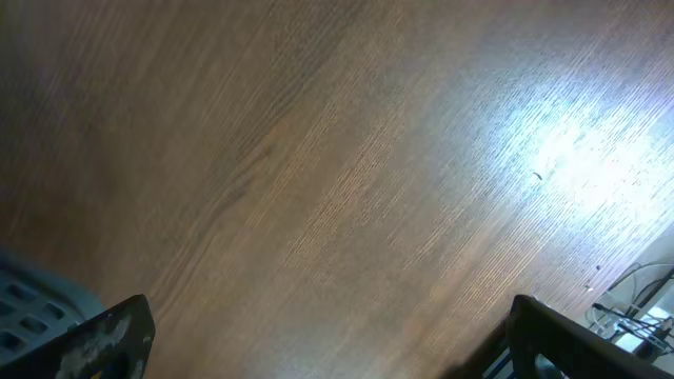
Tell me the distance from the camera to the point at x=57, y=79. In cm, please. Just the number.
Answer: 31.2
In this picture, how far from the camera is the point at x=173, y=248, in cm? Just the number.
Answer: 35.2
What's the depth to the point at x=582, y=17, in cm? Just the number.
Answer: 30.1
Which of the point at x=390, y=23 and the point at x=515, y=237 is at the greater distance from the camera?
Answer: point at x=515, y=237
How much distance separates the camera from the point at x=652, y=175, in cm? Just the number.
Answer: 33.5
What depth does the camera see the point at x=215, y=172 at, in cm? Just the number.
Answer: 33.3
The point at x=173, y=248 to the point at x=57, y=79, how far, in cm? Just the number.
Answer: 19.0
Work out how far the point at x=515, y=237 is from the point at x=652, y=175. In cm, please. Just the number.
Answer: 14.4
